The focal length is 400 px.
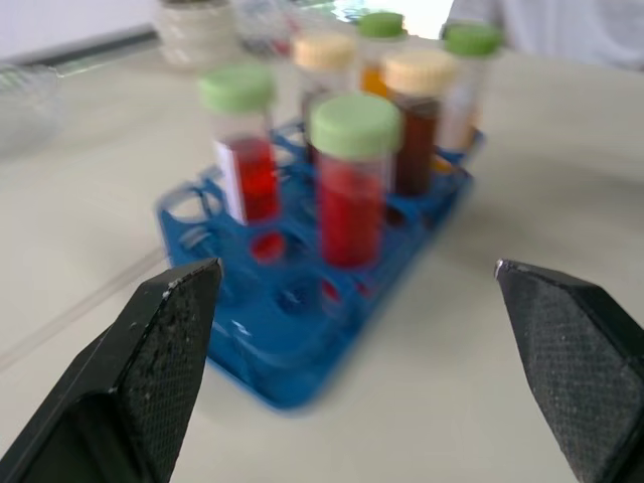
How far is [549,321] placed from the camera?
0.078 meters

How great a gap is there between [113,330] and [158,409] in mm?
15

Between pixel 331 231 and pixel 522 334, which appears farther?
pixel 331 231

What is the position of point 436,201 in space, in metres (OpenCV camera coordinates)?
(0.067, -0.025, 0.235)

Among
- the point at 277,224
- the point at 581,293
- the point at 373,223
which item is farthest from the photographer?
the point at 277,224

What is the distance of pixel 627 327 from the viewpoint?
6.4cm

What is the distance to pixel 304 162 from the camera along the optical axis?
259mm

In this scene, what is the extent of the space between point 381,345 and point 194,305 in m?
0.148

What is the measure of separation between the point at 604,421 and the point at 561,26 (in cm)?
93.0

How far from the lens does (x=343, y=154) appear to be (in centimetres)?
15.5

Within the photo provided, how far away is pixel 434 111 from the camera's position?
0.205 metres

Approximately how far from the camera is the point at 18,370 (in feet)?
0.659

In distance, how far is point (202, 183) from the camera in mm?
237

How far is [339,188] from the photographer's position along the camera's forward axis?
0.557 feet

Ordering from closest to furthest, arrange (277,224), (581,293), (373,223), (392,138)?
(581,293)
(392,138)
(373,223)
(277,224)

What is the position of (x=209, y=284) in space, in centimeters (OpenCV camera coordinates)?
(-2.6, 0.9, 9.1)

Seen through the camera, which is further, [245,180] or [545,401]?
[245,180]

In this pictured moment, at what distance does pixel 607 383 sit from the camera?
2.45 inches

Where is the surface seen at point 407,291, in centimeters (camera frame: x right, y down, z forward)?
(5.1, 2.9, 24.0)

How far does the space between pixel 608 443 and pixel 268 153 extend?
0.561 ft

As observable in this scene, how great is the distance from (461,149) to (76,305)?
263mm

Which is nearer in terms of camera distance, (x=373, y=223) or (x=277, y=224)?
(x=373, y=223)

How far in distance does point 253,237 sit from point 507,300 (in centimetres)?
14.6
